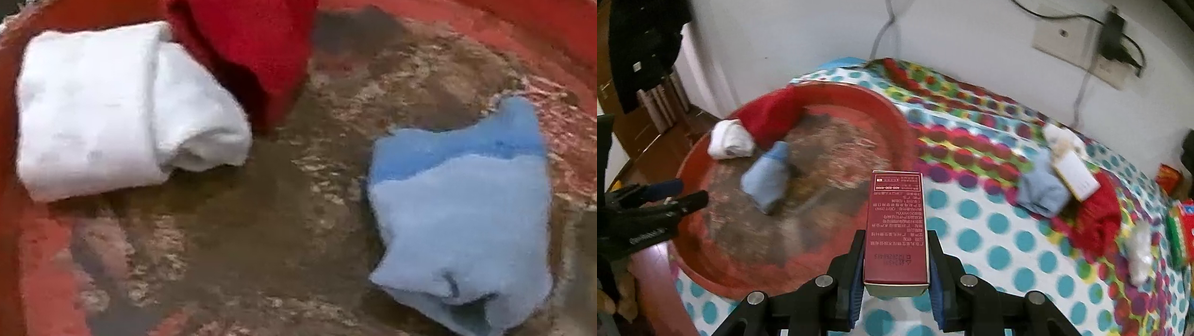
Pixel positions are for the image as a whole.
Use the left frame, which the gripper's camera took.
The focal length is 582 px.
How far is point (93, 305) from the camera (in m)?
0.178
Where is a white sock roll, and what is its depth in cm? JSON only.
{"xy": [114, 119], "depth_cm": 17.6}
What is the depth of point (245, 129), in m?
0.197
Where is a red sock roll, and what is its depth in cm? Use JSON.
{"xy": [252, 14], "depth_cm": 20.3}
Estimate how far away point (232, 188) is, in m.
0.210
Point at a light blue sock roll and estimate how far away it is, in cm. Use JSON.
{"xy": [469, 224], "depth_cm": 15.5}
